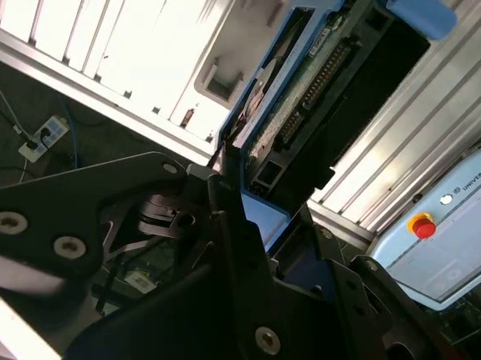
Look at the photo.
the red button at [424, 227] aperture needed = 3.0 cm
